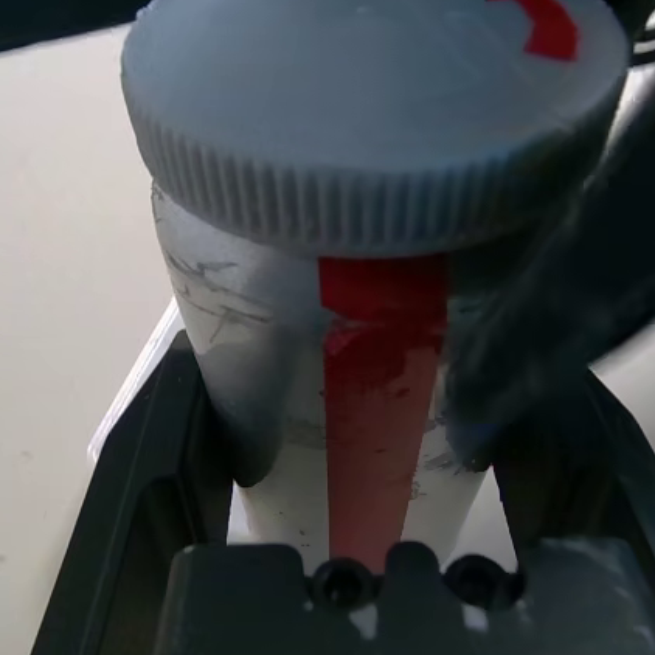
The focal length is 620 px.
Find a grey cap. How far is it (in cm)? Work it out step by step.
Position in the image: (353, 97)
Edge pixels: (126, 97), (616, 97)
Apparent size = 616 - 126 = 490 px
Actual size ≈ 4.6 cm
Distance = focal length * actual size / apparent size = 620 * 4.6 / 490 = 5.8 cm
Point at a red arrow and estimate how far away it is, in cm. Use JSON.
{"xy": [553, 39], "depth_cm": 6.0}
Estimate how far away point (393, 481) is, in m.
0.088
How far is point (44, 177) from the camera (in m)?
0.360
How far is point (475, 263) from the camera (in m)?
0.061
